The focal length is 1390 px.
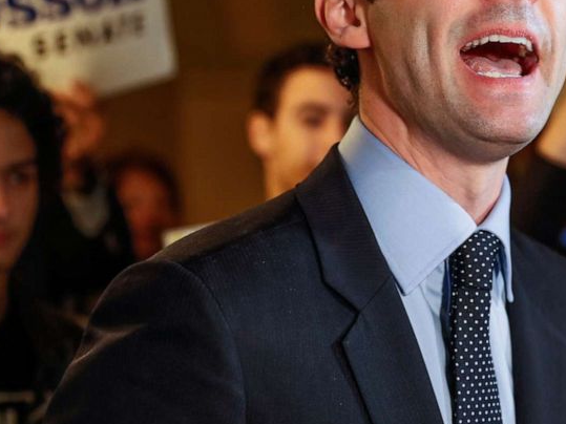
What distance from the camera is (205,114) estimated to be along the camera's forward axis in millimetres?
8038

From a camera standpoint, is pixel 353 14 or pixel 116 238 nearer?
pixel 353 14

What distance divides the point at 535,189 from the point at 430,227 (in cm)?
101

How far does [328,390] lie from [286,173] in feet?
4.85

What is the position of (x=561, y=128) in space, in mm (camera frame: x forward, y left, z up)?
(2487, -502, 150)

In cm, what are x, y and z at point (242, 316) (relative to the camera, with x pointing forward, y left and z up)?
(133, 4, -10)

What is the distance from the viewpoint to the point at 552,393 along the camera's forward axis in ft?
5.05

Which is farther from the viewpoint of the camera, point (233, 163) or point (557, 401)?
point (233, 163)

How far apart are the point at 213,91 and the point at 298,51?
512cm

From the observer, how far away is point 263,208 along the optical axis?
1.50m

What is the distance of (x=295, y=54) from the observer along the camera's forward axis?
2917 mm

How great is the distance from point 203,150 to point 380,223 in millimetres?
6623

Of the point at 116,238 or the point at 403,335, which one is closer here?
the point at 403,335

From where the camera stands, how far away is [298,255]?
4.67 feet

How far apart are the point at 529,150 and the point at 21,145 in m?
1.20

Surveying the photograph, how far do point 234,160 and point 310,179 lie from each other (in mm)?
6590

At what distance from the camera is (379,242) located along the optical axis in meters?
1.46

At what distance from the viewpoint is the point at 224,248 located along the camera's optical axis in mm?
1387

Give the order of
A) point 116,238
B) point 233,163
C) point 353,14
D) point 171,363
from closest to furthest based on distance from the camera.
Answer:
1. point 171,363
2. point 353,14
3. point 116,238
4. point 233,163

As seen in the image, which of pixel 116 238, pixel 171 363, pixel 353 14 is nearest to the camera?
pixel 171 363

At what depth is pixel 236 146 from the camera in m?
8.07

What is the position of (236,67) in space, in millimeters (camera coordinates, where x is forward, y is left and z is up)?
(8035, 267, 834)

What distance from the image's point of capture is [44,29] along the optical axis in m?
3.03
